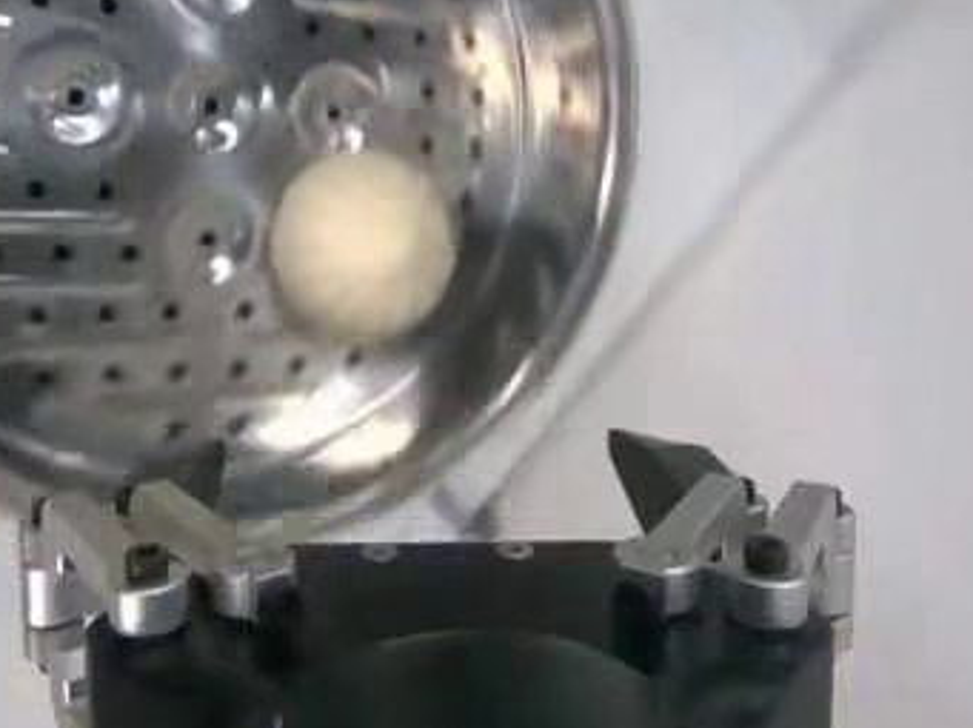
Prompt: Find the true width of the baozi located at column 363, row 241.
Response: 7.6cm

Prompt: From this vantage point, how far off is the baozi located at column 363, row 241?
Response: 35.8cm

